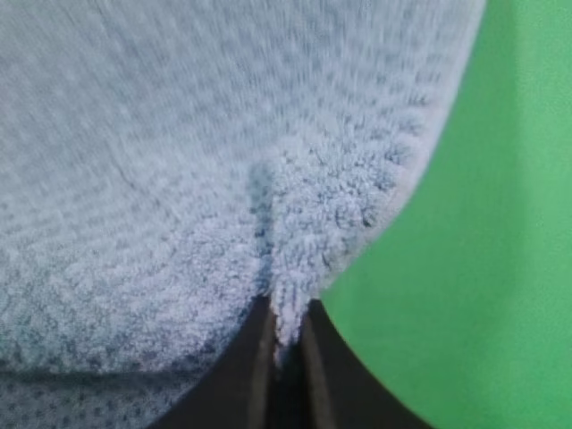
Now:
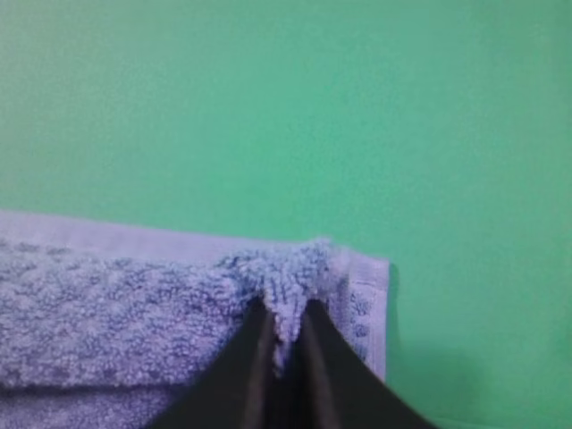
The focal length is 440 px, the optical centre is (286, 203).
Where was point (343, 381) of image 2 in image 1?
on the gripper
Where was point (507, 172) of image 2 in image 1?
out of view
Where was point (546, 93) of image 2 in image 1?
out of view
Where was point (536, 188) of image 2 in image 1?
out of view
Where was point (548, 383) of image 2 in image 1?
out of view
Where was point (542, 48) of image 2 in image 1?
out of view
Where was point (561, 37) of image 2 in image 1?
out of view
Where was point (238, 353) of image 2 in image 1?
on the gripper
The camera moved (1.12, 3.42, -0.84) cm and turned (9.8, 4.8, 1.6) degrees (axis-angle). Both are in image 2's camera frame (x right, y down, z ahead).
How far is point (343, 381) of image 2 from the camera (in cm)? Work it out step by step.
Same point in image 1: it moves with the camera, so can't triangulate
Depth ~ 7.9 cm
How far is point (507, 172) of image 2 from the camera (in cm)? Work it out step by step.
Same point in image 1: out of view, so can't triangulate
Depth ~ 20.6 cm
